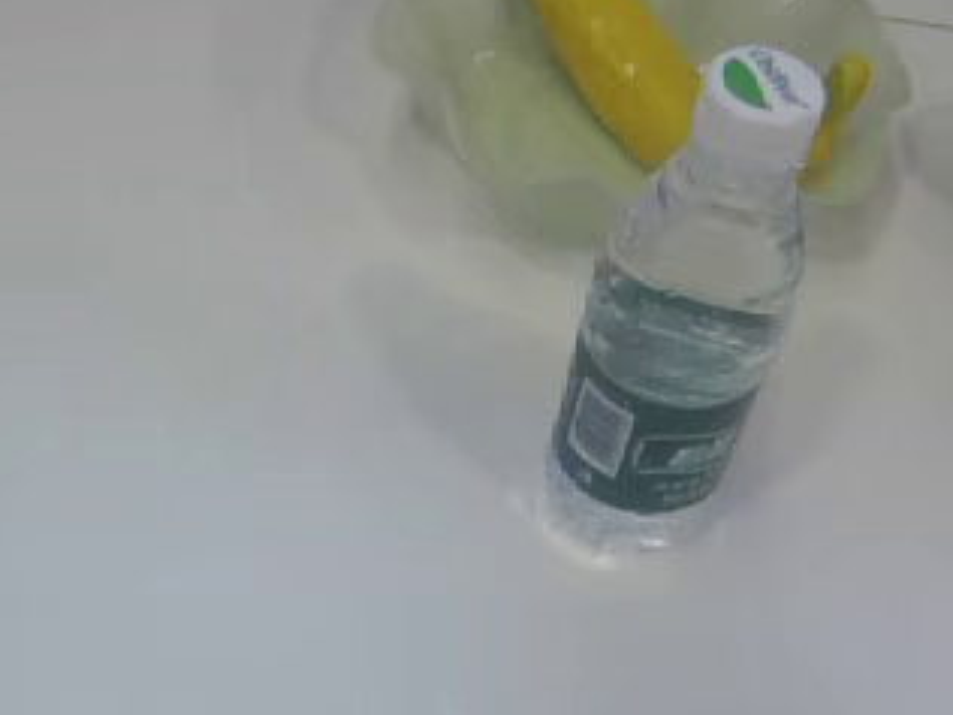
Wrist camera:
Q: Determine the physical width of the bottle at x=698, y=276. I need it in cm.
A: Around 5.7 cm.
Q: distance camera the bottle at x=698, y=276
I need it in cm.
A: Around 41.3 cm.
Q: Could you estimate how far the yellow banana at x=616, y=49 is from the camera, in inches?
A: Around 24.2 in.
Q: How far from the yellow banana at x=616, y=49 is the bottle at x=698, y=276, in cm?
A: Around 23.6 cm.
